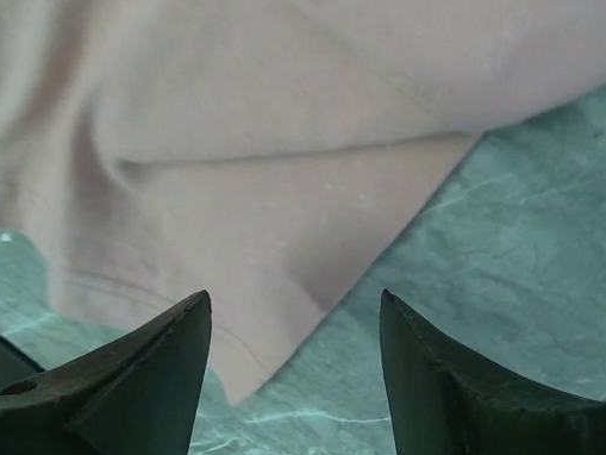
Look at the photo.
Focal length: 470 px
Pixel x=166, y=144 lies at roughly 6.1 inches from the camera.
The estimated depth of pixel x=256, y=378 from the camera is 8.0 inches.
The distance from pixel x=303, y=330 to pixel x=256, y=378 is 1.4 inches.
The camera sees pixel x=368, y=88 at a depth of 5.2 inches.
